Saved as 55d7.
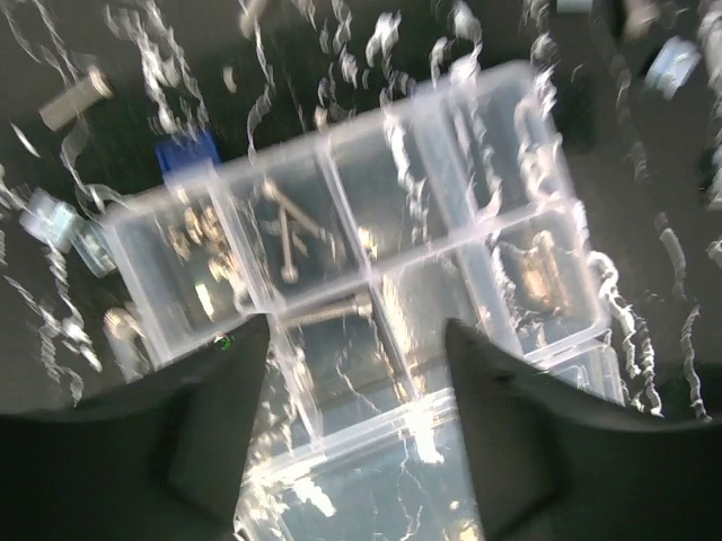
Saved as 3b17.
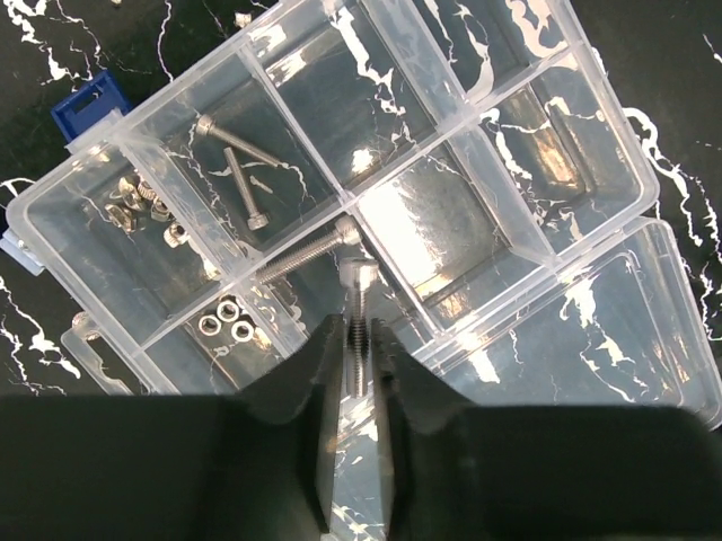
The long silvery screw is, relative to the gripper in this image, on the left.
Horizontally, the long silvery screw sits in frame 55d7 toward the right.
